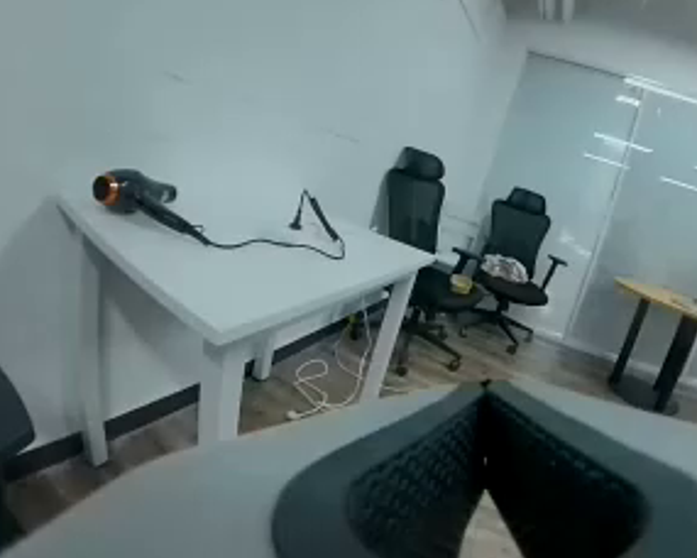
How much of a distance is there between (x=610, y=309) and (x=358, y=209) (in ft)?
7.564

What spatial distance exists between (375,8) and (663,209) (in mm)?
2723

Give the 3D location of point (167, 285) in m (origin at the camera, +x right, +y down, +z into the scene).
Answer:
(-0.278, 0.015, 0.595)

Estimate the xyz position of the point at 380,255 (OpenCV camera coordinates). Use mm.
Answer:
(91, -68, 1116)

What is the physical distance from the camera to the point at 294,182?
4.793 ft

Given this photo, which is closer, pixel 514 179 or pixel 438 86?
pixel 438 86

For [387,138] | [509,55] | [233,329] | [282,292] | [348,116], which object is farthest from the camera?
[509,55]

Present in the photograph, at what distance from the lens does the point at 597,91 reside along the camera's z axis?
2.339m

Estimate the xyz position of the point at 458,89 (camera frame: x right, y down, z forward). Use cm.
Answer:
(73.2, -137.9, 237.8)

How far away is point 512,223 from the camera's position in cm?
274.5

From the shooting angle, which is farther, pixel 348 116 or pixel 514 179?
pixel 514 179

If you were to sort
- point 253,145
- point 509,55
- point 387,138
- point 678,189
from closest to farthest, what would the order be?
point 253,145
point 387,138
point 678,189
point 509,55

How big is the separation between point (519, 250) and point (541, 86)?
148.7 centimetres

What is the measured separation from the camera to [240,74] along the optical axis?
1.037 m

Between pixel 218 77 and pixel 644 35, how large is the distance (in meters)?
3.346

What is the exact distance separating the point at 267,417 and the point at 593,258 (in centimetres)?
264.4

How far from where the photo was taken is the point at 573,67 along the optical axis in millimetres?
2401

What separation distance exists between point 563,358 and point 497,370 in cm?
78.0

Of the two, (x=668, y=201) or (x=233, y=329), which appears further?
(x=668, y=201)

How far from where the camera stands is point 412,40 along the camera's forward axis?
1.647 meters

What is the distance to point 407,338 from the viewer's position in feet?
7.174

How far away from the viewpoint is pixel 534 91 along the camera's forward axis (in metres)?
2.617

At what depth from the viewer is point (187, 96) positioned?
94.6 centimetres
